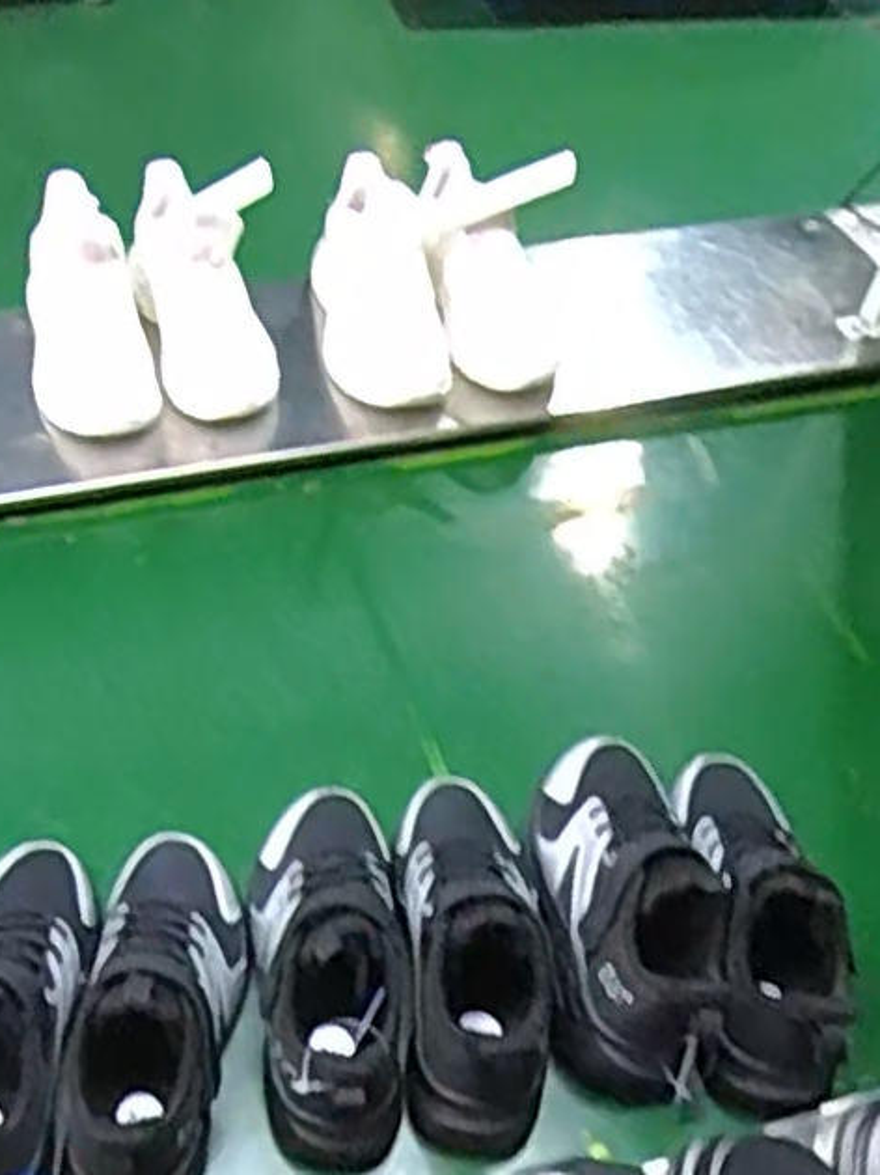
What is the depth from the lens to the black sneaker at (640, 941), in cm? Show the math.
Edge pixels: (609, 736), (654, 1104)
Actual span across the view ≈ 20.8 cm
Apparent span = sqrt((654 - 609)^2 + (1104 - 736)^2) = 371 px
Focal length ≈ 1230 px
Distance = focal length * actual span / apparent span = 1230 * 20.8 / 371 = 69.0 cm
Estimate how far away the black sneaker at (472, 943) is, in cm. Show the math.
Edge pixels: (463, 777), (482, 1160)
Actual span across the view ≈ 21.0 cm
Apparent span = sqrt((482 - 463)^2 + (1160 - 777)^2) = 383 px
Distance = focal length * actual span / apparent span = 1230 * 21.0 / 383 = 67.4 cm
